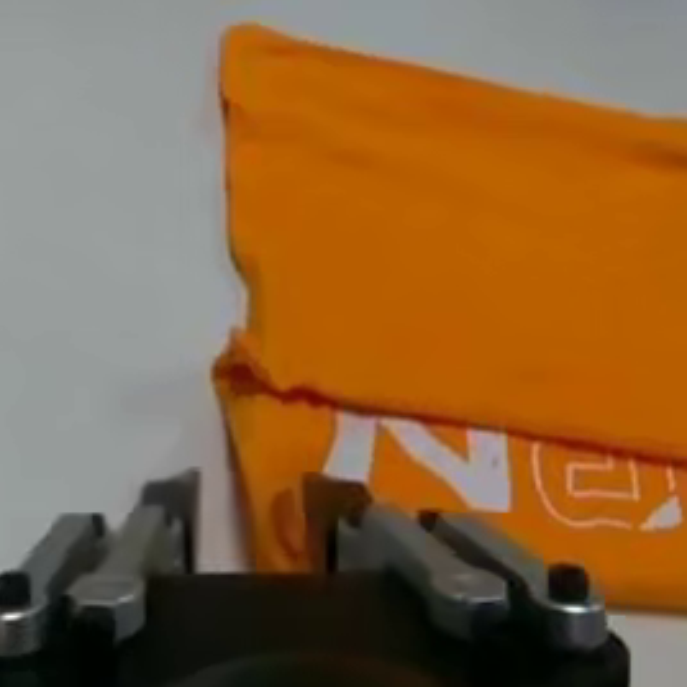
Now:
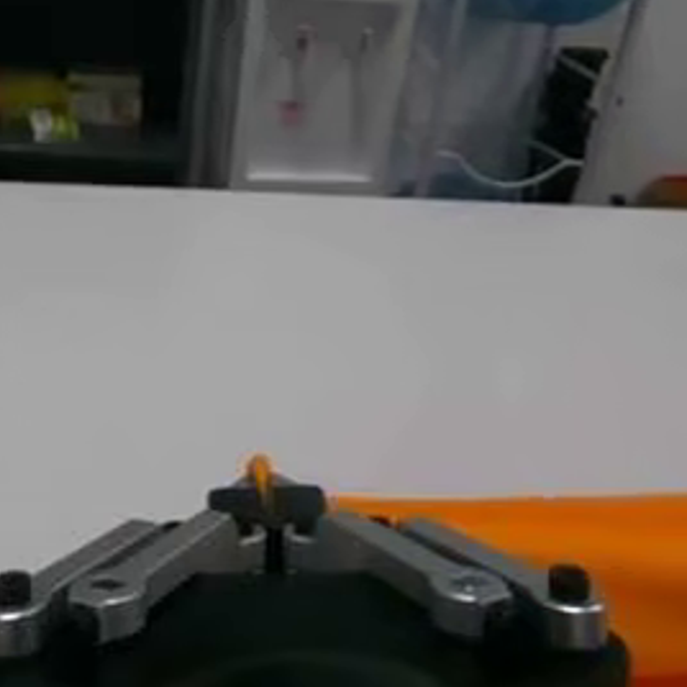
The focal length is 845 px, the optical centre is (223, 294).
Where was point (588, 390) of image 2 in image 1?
[600, 101]
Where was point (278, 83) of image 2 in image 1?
out of view
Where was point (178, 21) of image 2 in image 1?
out of view
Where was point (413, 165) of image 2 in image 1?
out of view
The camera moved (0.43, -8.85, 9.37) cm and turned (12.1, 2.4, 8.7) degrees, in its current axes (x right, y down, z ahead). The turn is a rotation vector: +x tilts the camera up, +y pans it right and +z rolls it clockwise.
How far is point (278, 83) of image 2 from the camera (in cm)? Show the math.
In image 1: out of view, so can't triangulate
Depth by eye ≈ 147.3 cm
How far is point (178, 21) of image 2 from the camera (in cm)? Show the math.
In image 1: out of view, so can't triangulate
Depth by eye ≈ 168.7 cm
